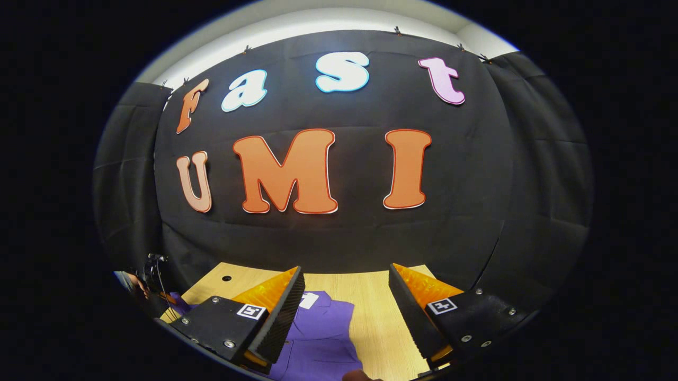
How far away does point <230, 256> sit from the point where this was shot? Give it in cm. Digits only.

67.5

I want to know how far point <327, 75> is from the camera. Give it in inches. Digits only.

16.9

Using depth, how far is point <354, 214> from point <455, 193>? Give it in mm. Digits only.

401

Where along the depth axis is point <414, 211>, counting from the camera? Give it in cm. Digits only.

57.0

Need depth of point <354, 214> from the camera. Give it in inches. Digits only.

22.4

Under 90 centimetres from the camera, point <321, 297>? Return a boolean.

True

